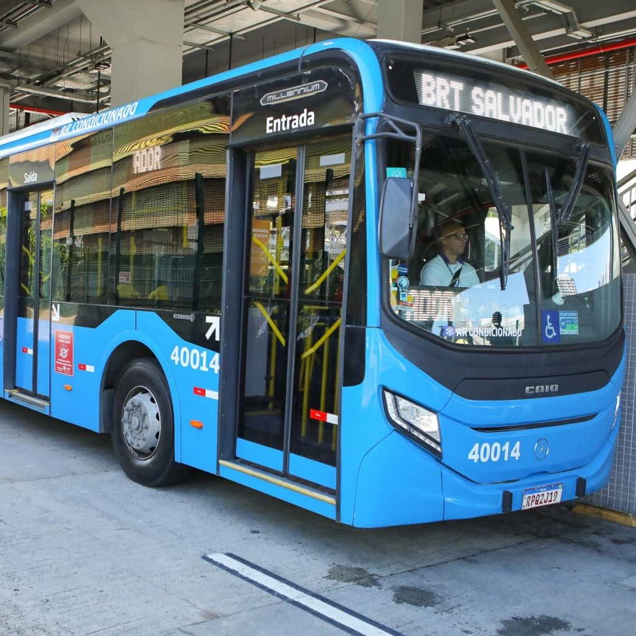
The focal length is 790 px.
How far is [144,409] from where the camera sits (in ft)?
20.3

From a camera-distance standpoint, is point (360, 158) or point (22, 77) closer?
point (360, 158)

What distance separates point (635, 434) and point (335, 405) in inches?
105

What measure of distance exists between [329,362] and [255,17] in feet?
38.9

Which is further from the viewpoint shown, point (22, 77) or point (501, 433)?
point (22, 77)

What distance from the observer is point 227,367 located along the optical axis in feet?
17.5

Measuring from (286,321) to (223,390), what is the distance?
2.42ft

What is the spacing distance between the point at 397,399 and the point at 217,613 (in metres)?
1.43

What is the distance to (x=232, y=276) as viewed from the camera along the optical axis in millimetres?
5355

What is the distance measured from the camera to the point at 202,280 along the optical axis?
563cm

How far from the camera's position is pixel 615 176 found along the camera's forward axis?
543 cm

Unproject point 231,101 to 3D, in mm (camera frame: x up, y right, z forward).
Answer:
(1489, -593, 5410)

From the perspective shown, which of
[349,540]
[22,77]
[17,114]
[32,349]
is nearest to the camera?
[349,540]

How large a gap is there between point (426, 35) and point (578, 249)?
11278 millimetres

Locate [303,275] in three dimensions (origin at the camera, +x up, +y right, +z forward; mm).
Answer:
(264, -88, 4859)

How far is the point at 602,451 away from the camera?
5.12 meters

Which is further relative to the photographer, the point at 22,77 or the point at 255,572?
the point at 22,77

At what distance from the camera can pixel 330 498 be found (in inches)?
176

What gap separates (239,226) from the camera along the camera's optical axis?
5387 millimetres

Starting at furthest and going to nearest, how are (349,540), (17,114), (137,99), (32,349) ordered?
(17,114) → (137,99) → (32,349) → (349,540)

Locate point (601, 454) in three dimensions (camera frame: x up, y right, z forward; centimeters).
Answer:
(-88, 184, 511)

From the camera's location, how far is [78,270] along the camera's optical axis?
7.16 m

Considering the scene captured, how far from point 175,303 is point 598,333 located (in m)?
2.98
